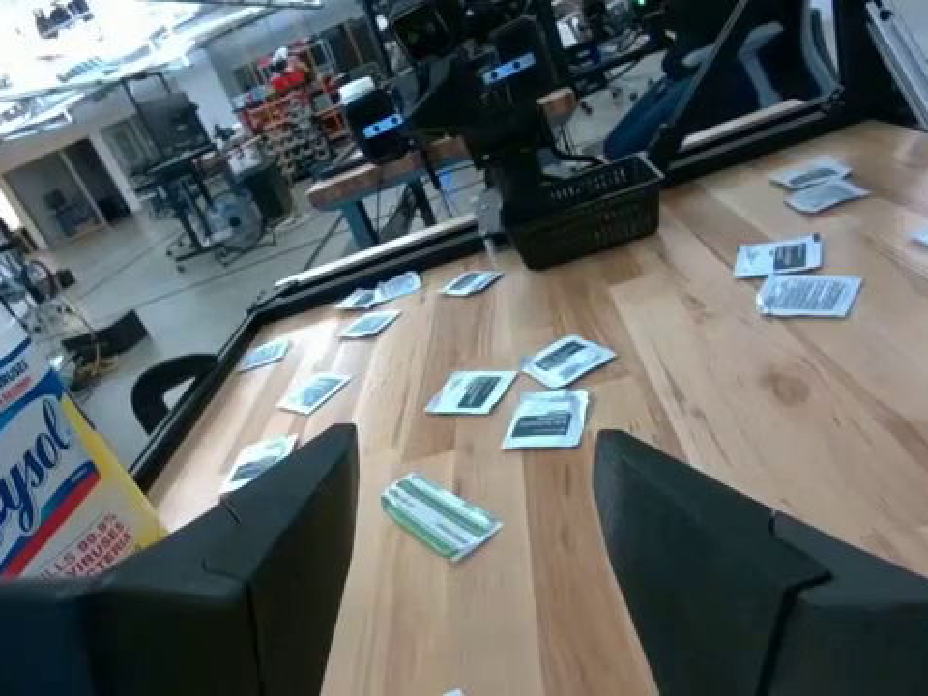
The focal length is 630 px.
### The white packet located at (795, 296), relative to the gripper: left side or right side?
right

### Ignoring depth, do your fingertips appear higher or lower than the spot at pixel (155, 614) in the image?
higher

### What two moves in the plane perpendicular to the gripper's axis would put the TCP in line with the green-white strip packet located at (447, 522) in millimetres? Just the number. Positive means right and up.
[-2, -159]

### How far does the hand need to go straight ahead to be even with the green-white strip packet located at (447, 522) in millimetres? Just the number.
208

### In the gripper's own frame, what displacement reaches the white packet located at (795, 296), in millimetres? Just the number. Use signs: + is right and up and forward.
[246, -58, 333]

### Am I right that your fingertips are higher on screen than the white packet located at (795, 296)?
no

